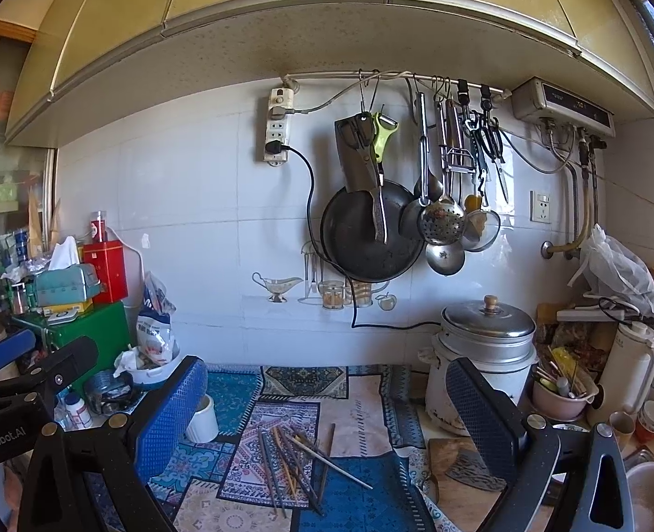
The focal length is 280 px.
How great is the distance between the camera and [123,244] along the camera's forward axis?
0.732 m

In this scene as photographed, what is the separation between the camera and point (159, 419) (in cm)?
6.8

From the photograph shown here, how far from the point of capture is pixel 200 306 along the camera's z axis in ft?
2.448

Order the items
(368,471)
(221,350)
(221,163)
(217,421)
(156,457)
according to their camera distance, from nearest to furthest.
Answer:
(156,457), (368,471), (217,421), (221,163), (221,350)

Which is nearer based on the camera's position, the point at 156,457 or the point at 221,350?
the point at 156,457

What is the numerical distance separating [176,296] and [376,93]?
778mm

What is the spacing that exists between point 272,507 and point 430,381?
445 millimetres

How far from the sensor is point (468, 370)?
95mm

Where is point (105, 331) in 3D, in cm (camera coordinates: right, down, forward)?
(-63.9, 18.0, 62.2)

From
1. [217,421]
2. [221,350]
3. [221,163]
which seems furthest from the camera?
[221,350]

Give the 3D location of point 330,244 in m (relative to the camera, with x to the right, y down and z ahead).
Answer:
(0.007, -0.048, 0.627)

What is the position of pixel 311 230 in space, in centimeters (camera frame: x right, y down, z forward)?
(-3.7, -8.5, 68.8)

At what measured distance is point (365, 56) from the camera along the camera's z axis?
504 mm

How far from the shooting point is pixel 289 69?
0.574 meters

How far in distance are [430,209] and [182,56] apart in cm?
63.7

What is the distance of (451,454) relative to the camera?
44.4 cm

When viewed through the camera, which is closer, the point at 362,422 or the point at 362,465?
the point at 362,465

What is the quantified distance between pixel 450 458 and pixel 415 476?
8.0cm

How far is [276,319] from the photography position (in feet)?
2.413

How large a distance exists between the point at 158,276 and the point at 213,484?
593 mm

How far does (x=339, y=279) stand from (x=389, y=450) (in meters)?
0.420

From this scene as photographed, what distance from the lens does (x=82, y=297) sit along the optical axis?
56.7 centimetres
